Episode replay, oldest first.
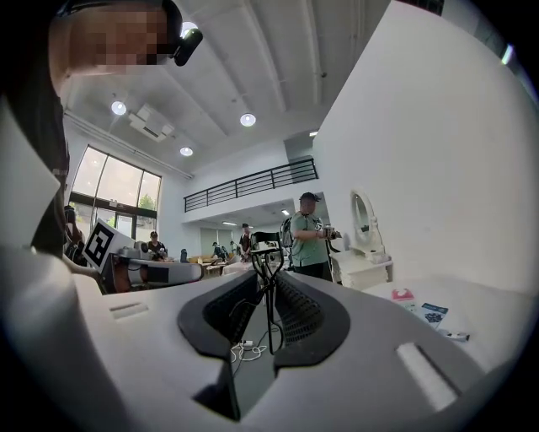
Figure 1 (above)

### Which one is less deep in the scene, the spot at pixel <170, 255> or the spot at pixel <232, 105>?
The spot at pixel <232, 105> is closer.

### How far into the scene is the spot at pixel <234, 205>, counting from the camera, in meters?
It's about 4.7 meters away.

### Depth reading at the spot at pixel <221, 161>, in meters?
Estimated at 5.4 meters.

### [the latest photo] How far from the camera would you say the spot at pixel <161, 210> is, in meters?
It's 4.6 meters away.

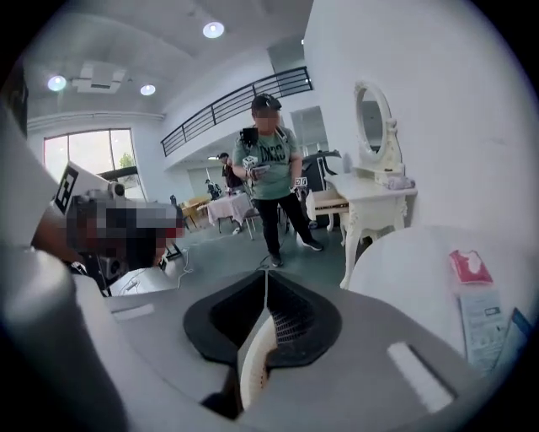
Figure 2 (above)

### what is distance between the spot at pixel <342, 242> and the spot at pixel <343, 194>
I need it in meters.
Around 0.9 meters, point to point.

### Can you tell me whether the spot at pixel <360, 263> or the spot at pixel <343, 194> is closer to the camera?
The closer one is the spot at pixel <360, 263>.

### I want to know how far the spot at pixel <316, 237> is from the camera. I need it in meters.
The spot at pixel <316, 237> sits about 1.7 meters away.

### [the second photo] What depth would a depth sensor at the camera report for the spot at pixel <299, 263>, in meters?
Roughly 1.3 meters.

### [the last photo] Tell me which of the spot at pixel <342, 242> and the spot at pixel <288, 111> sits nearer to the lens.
The spot at pixel <342, 242> is closer.

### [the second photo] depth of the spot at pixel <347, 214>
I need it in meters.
That's 0.8 meters.

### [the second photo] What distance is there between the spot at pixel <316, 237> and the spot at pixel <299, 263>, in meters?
Best guess: 0.5 meters.

